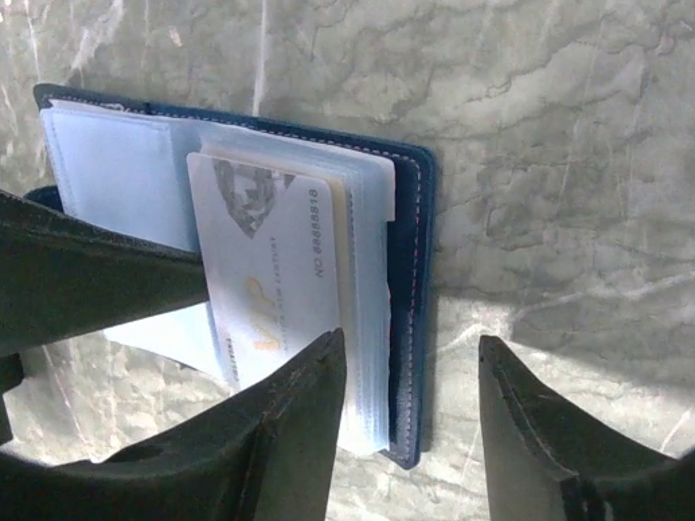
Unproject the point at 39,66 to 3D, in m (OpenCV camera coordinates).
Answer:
(-0.112, -0.071, 0.233)

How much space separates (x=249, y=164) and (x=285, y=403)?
8.4 centimetres

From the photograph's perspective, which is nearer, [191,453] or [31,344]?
[191,453]

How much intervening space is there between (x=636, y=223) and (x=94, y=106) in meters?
0.172

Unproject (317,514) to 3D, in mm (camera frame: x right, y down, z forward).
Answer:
(-6, 51, 116)

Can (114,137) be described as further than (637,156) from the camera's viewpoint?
Yes

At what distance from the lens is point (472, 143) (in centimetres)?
13.8

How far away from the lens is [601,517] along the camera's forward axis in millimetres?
44

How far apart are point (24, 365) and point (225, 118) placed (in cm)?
25.1

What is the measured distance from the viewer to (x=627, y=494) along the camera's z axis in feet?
0.130

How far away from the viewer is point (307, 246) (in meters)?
0.163

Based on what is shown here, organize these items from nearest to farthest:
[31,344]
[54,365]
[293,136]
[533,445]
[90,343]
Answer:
[533,445]
[293,136]
[31,344]
[90,343]
[54,365]

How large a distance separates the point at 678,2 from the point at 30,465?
0.392 ft

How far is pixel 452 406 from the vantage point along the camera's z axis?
0.569ft

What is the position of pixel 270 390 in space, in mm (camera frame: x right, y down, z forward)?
(-13, 23, 105)

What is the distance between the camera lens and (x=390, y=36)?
141mm

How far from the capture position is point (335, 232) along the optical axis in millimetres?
155

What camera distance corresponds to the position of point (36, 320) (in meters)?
0.188

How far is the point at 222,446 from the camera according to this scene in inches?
3.11

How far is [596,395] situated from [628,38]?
0.283 feet

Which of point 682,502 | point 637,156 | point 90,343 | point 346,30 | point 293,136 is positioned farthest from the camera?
point 90,343

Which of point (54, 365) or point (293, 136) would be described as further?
point (54, 365)
